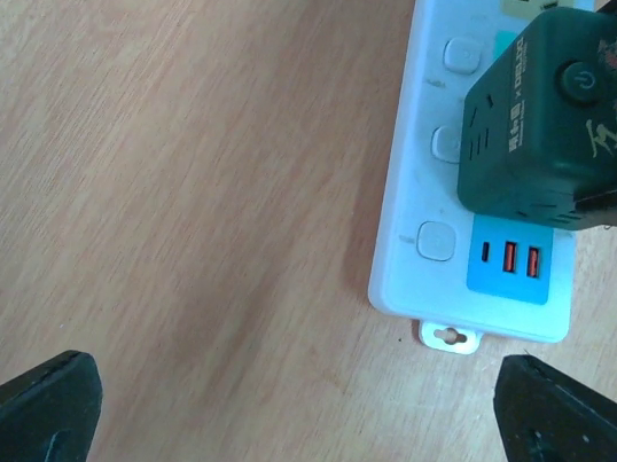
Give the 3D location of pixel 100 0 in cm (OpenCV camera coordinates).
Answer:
(-10.4, -11.5, 21.7)

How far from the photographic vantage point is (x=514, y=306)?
18.1cm

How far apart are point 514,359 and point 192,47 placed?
198mm

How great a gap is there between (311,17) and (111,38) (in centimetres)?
10.0

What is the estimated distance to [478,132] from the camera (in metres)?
0.171

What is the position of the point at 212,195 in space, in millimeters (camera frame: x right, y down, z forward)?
(-44, -17, 207)

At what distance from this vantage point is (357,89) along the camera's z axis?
22.1cm

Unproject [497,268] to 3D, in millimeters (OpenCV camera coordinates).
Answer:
(76, 15, 182)

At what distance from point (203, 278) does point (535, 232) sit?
14.2cm

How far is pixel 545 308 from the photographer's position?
0.183m

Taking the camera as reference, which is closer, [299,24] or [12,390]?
[12,390]

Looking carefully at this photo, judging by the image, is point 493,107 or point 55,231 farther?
point 55,231

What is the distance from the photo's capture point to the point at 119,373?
0.626 feet

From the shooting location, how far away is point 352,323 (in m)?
0.203

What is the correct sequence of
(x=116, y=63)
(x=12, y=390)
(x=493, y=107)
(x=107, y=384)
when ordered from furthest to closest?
(x=116, y=63)
(x=107, y=384)
(x=493, y=107)
(x=12, y=390)

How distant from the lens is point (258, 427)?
0.193m

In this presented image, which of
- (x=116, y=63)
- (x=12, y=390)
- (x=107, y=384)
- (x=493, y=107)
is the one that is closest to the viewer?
(x=12, y=390)

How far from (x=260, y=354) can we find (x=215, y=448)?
0.141ft

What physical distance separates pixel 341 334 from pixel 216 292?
0.059 meters

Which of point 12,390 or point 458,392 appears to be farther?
point 458,392

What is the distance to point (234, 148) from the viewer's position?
0.211 metres

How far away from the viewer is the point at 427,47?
7.72 inches

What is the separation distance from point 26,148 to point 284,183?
12.1cm
